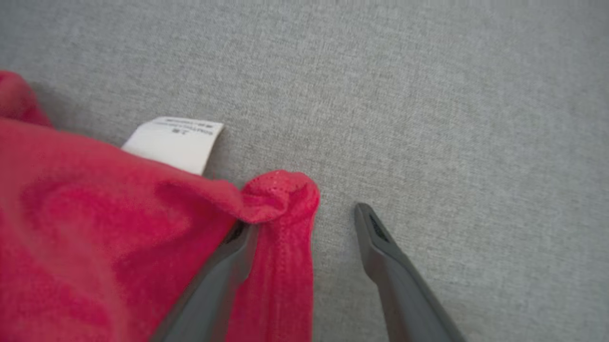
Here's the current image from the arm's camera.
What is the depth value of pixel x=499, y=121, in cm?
Roughly 11.2 cm.
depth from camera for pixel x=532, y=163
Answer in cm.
Roughly 10.9 cm.
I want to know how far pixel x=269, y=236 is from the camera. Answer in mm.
Roughly 96 mm.
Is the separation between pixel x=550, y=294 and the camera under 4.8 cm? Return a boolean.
False
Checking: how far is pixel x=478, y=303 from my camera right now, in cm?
Roughly 9.7 cm.
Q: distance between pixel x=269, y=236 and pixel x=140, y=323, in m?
Roughly 0.060 m.
